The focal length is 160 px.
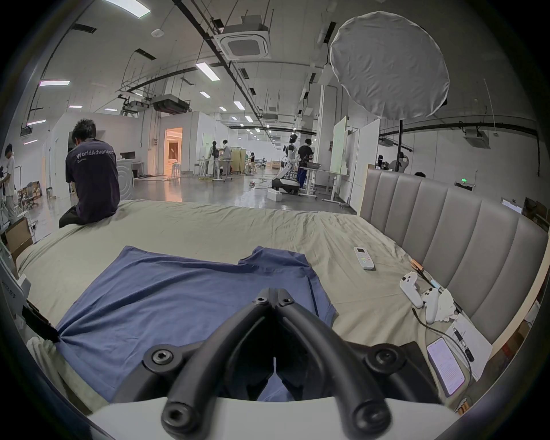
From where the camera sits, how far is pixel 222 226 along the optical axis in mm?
717

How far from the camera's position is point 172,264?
409 millimetres

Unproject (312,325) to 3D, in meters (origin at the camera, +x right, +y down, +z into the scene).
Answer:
(0.017, 0.049, 0.065)

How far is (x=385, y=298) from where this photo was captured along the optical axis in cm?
35.1

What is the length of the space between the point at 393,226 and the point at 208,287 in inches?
33.27

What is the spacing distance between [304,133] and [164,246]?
23.892 feet

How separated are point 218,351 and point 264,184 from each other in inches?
207.88

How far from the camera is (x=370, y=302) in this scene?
345mm

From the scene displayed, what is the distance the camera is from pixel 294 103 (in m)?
6.332

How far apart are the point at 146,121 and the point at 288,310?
864.3cm

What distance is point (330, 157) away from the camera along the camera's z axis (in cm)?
525.5

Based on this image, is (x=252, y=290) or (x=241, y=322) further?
(x=252, y=290)

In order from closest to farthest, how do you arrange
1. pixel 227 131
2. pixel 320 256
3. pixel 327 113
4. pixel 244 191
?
pixel 320 256 → pixel 244 191 → pixel 327 113 → pixel 227 131

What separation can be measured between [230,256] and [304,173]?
15.469 feet

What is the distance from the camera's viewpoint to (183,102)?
5.113 metres

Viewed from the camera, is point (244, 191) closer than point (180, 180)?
Yes

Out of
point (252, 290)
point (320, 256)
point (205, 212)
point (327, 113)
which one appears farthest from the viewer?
point (327, 113)

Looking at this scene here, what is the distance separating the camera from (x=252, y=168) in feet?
22.171

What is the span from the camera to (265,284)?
401 millimetres

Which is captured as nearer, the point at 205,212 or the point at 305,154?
the point at 205,212

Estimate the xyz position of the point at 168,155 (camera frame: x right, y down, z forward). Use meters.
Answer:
(-5.017, -3.075, 6.225)

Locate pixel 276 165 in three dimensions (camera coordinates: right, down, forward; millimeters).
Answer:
(45, -2334, 6711)

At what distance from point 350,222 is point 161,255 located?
97.2 cm
